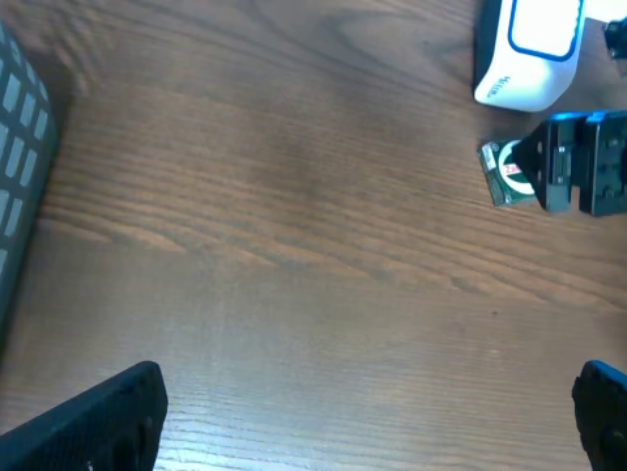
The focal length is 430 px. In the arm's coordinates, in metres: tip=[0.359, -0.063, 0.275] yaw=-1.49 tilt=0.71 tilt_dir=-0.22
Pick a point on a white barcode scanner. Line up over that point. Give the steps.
White barcode scanner: pixel (529, 30)
Where the gripper would land: (283, 345)
Error right in the image: about 0.209 m
Error up in the image: about 0.290 m
Image right, in the arm's axes = (cos(yaw), sin(yaw)) = (cos(-1.49), sin(-1.49)) = (0.081, -0.997)
Image up, in the arm's axes = (-sin(yaw), cos(yaw)) = (0.997, 0.081)
Move = error right * image right + error up * image up = 0.209 * (0.081, -0.997) + 0.290 * (0.997, 0.081) = (0.306, -0.185) m
Target = tip + move = (0.359, -0.063) + (0.306, -0.185) = (0.665, -0.248) m
Distance to move = sqrt(0.306^2 + (-0.185)^2) = 0.358 m
Lined up before moving (within 0.02 m)? 0.358 >= 0.02, so no
